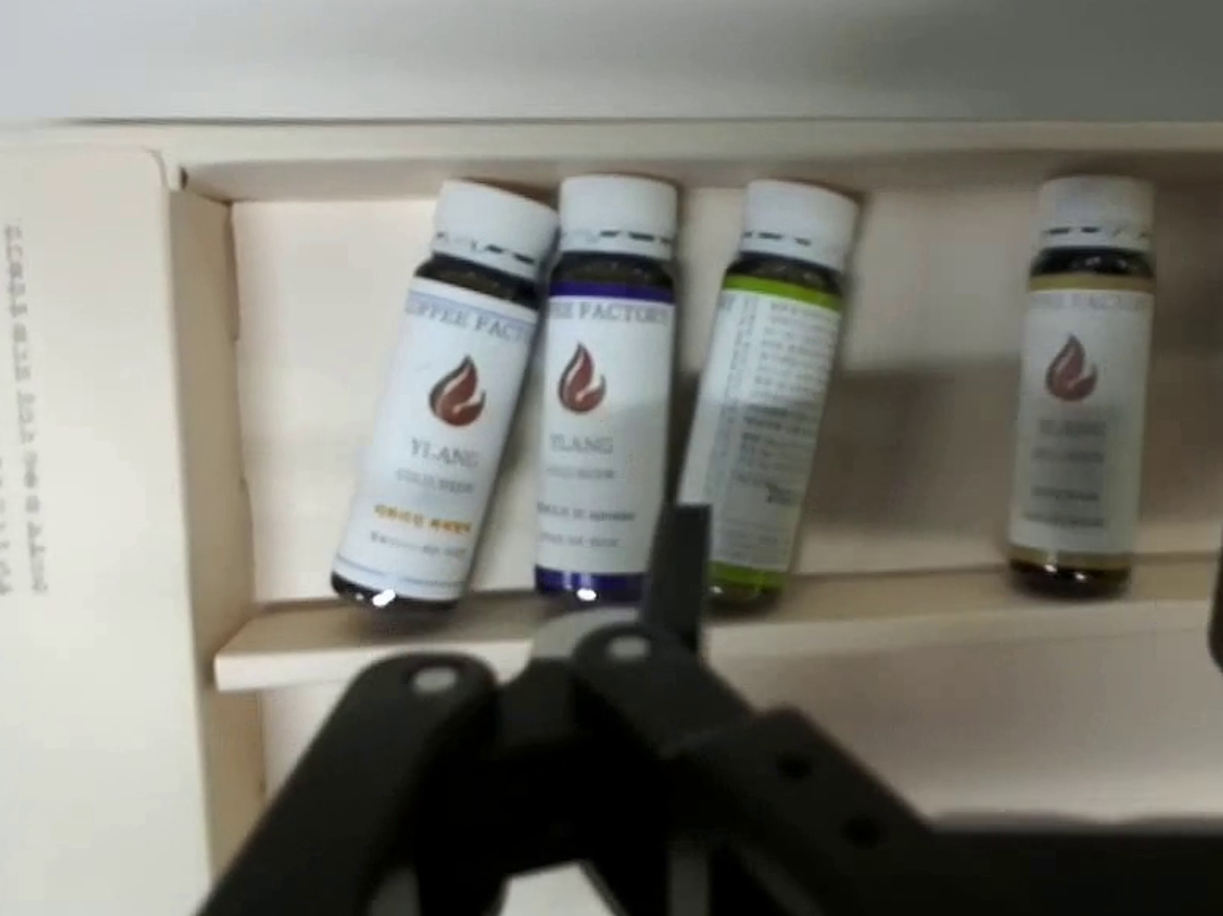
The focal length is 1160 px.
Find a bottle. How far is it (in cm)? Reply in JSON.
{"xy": [474, 292], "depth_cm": 20.7}
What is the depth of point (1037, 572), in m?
0.227
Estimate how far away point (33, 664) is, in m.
0.192
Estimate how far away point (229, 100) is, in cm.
22.0
